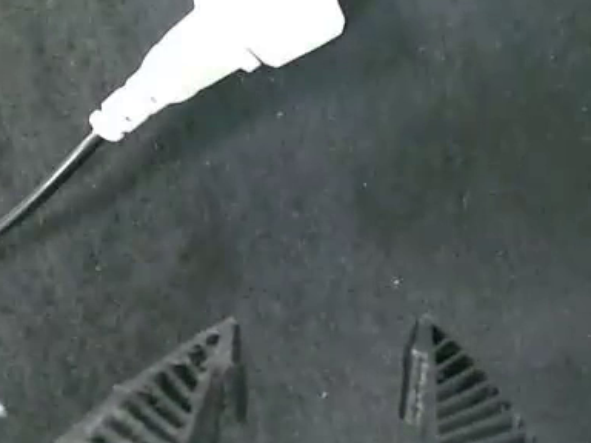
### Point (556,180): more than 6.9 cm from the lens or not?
yes

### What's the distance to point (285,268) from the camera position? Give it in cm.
16.6 cm

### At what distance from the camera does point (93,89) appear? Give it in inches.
6.7 in

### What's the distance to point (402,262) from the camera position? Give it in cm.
16.2 cm

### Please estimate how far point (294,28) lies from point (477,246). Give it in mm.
63 mm

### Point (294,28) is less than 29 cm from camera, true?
yes

